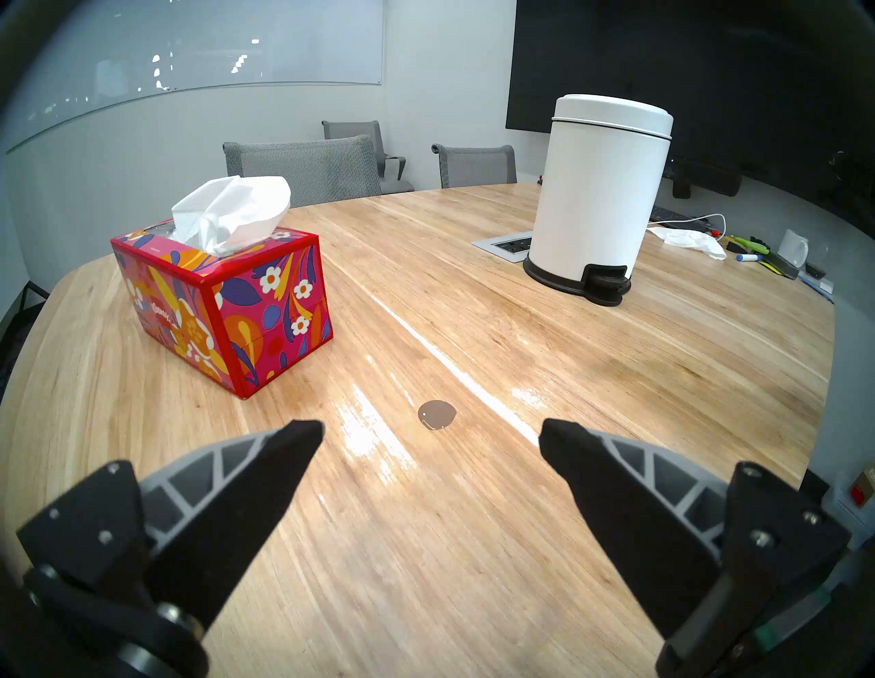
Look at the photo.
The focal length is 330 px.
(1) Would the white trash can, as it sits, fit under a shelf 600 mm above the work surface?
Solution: yes
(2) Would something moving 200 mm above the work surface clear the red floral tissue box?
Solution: yes
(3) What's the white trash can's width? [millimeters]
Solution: around 158 mm
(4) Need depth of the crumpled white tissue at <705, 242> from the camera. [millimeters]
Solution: around 733 mm
